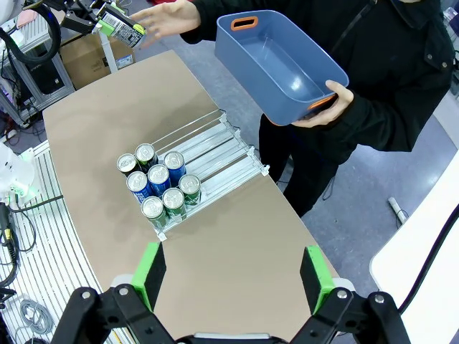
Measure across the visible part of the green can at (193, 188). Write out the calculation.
Physical span ~ 4.4 cm
Endpoints: (182, 192), (200, 186)
Apparent span = sqrt((200 - 182)**2 + (192 - 186)**2) = 19 px
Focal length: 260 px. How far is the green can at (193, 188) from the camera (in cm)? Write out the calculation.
Distance = focal length * physical span / apparent span = 260 * 4.4 / 19 = 60.2 cm
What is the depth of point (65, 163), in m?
0.736
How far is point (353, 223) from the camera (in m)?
1.750
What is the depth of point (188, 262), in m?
0.668
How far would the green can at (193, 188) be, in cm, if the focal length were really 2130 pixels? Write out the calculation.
Distance = focal length * physical span / apparent span = 2130 * 4.4 / 19 = 493.3 cm
